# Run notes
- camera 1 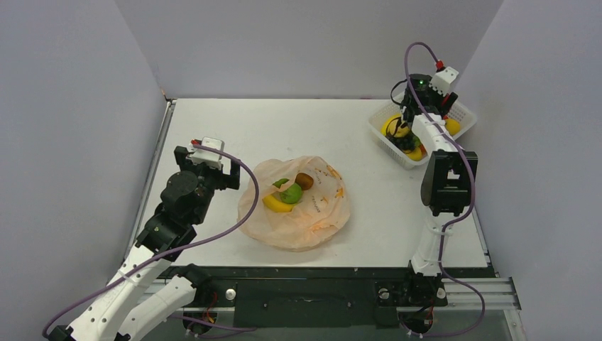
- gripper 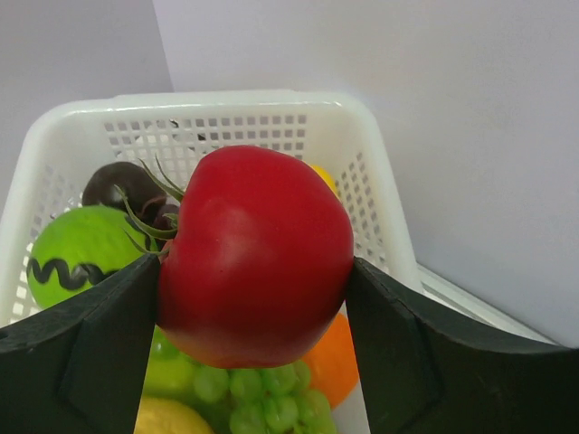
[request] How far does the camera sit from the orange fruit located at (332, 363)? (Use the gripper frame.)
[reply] 9.8 inches.
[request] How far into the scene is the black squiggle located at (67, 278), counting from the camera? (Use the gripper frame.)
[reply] 8.5 inches.
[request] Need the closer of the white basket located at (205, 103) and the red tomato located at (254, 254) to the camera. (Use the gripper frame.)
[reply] The red tomato.
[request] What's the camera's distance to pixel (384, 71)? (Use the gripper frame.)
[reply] 10.9 inches.
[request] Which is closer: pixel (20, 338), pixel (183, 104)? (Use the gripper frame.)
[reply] Pixel (20, 338).
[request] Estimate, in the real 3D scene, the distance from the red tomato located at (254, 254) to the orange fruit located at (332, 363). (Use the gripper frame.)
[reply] 6.4 inches.
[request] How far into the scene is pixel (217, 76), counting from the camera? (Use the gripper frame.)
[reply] 14.9 inches.
